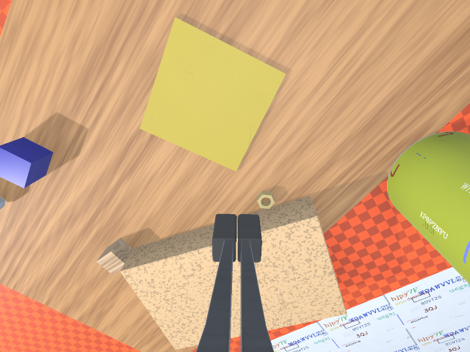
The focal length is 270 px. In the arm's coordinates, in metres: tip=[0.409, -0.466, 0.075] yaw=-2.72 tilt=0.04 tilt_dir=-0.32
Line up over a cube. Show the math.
Cube: at (23, 161)
Going straight down, the gripper lands at: (241, 157)
Offset right in the picture: about -0.159 m
Offset up in the picture: about -0.001 m
Picture right, in the arm's axes = (cos(yaw), sin(yaw)) = (cos(-2.72), sin(-2.72)) = (-0.912, -0.409)
Picture up, in the arm's axes = (-sin(yaw), cos(yaw)) = (0.409, -0.912)
Move = offset right * picture right + offset up * picture up = -0.159 * (-0.912, -0.409) + (-0.001) * (0.409, -0.912) = (0.145, 0.066) m
Goal = tip + move = (0.409, -0.466) + (0.145, 0.066) = (0.554, -0.400) m
Length of the move = sqrt(0.145^2 + 0.066^2) = 0.159 m
Lined up already (within 0.02 m)? 0.159 >= 0.02, so no
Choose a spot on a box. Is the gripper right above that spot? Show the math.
Box: at (281, 273)
Going straight down, the gripper lands at: (241, 157)
Offset right in the picture: about 0.036 m
Offset up in the picture: about -0.091 m
Picture right, in the arm's axes = (cos(yaw), sin(yaw)) = (cos(-2.72), sin(-2.72)) = (-0.912, -0.409)
Picture up, in the arm's axes = (-sin(yaw), cos(yaw)) = (0.409, -0.912)
Move = offset right * picture right + offset up * picture up = 0.036 * (-0.912, -0.409) + (-0.091) * (0.409, -0.912) = (-0.070, 0.068) m
Goal = tip + move = (0.409, -0.466) + (-0.070, 0.068) = (0.339, -0.398) m
Length of the move = sqrt((-0.070)^2 + 0.068^2) = 0.098 m
Lined up (within 0.02 m)? 0.098 >= 0.02, so no
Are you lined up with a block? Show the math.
Block: at (114, 256)
Going straight down, the gripper lands at: (241, 157)
Offset right in the picture: about -0.109 m
Offset up in the picture: about -0.091 m
Picture right, in the arm's axes = (cos(yaw), sin(yaw)) = (cos(-2.72), sin(-2.72)) = (-0.912, -0.409)
Picture up, in the arm's axes = (-sin(yaw), cos(yaw)) = (0.409, -0.912)
Move = offset right * picture right + offset up * picture up = -0.109 * (-0.912, -0.409) + (-0.091) * (0.409, -0.912) = (0.062, 0.128) m
Goal = tip + move = (0.409, -0.466) + (0.062, 0.128) = (0.471, -0.338) m
Length of the move = sqrt(0.062^2 + 0.128^2) = 0.142 m
Lined up (within 0.02 m)? 0.142 >= 0.02, so no
